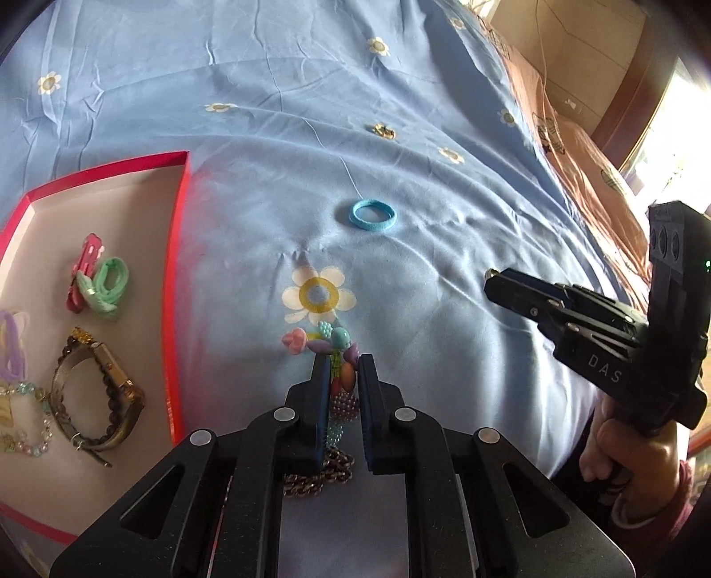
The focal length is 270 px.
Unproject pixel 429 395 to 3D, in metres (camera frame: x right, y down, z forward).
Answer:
(0.049, 0.058, 0.142)

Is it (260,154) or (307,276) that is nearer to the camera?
(307,276)

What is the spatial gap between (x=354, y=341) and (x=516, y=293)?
105mm

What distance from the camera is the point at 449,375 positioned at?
0.152 metres

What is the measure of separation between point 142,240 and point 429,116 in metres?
0.522

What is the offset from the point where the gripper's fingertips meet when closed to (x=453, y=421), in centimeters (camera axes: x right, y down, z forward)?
(6.2, 3.7, 0.1)

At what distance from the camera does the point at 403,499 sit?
4.09 inches

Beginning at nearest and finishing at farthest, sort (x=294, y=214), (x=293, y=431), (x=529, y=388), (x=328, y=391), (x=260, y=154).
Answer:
(x=293, y=431) < (x=328, y=391) < (x=529, y=388) < (x=294, y=214) < (x=260, y=154)

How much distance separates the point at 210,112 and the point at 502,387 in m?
0.416

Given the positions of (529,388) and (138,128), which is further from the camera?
(138,128)

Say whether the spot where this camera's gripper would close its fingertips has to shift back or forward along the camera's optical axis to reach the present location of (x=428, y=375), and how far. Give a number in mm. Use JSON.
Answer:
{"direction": "forward", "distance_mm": 20}

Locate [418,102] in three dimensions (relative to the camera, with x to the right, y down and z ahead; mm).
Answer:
(147, -368, 425)

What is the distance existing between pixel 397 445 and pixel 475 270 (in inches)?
7.41

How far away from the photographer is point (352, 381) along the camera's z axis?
0.389ft

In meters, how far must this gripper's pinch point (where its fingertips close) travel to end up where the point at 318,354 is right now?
0.018

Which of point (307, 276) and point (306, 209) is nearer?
point (307, 276)

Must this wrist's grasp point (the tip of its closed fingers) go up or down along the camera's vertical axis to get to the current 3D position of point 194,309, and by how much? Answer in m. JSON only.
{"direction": "up", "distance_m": 0.024}

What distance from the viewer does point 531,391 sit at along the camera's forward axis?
0.496 ft

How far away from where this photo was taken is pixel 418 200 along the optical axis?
24.8 cm

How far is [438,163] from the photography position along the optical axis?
0.915ft

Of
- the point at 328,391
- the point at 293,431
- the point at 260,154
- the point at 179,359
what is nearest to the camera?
the point at 293,431

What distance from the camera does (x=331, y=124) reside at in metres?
0.308

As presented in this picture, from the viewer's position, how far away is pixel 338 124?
31.2 centimetres

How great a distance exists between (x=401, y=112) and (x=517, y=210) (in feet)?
0.858

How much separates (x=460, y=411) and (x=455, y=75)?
0.660m

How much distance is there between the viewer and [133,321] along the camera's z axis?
0.423 feet

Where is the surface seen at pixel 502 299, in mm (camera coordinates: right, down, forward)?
(103, 5, 156)
